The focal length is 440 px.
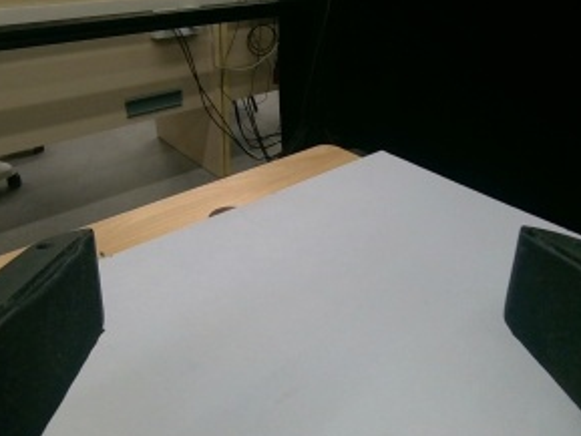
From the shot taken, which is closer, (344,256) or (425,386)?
(425,386)

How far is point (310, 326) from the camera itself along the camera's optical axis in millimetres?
349

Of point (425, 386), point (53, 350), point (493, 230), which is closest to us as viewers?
point (53, 350)

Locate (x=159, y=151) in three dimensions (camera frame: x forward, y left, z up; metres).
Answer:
(2.031, 0.623, 0.316)

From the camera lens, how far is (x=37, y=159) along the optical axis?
191.5 cm

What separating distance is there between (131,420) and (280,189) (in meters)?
0.349

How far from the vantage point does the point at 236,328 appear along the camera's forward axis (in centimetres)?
34.1

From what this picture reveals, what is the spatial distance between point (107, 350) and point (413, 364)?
0.226 metres

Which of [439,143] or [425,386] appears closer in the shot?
[425,386]

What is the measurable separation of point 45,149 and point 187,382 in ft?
6.792

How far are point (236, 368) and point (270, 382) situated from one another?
2.7cm

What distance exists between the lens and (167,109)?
1548 mm

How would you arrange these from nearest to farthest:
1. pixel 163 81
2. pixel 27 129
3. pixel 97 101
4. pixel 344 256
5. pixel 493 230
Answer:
pixel 344 256 → pixel 493 230 → pixel 27 129 → pixel 97 101 → pixel 163 81

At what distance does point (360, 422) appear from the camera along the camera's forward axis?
11.17 inches

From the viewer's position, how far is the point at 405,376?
1.034 ft

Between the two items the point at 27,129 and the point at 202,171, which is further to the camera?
the point at 202,171

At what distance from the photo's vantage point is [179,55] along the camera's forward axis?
146.6 centimetres

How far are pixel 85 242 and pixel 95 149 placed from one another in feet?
7.061

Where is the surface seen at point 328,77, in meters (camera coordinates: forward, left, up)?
(1.472, -0.125, 0.471)

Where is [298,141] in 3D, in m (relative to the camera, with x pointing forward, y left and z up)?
(1.602, -0.026, 0.279)

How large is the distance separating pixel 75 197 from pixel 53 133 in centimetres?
40.5

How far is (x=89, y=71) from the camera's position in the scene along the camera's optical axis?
130.1cm

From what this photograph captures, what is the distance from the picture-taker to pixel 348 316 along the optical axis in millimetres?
360
